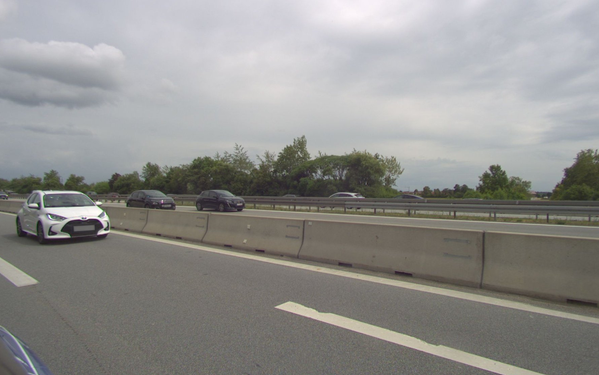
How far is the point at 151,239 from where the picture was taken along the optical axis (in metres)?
10.2

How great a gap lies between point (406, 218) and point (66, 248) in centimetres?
1432

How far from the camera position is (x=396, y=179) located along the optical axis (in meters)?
61.0

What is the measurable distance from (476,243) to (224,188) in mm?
69262

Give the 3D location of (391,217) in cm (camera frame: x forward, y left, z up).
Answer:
(1756, -474, -153)

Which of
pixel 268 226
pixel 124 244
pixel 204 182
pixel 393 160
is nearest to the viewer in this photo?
pixel 268 226

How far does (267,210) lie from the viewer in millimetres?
25520

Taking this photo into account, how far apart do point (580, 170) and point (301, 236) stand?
68.4 metres

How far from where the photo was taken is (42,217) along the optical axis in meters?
10.3

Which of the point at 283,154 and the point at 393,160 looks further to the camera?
the point at 283,154

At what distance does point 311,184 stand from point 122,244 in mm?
44326

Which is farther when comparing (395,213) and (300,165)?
(300,165)

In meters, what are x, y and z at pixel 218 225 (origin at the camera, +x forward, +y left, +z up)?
(9.16, 2.21, -1.00)

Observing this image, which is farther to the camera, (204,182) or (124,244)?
(204,182)

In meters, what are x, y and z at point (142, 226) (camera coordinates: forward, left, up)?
(11.66, 5.48, -1.30)

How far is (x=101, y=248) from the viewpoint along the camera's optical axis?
28.2ft

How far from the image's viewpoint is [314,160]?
193 ft

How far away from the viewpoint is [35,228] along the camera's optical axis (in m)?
10.2

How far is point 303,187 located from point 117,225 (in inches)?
1662

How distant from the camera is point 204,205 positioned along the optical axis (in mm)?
23951

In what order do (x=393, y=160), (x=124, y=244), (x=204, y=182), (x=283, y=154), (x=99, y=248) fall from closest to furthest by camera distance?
(x=99, y=248) → (x=124, y=244) → (x=393, y=160) → (x=283, y=154) → (x=204, y=182)

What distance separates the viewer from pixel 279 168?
6395 cm

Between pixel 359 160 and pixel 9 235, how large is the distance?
148 ft
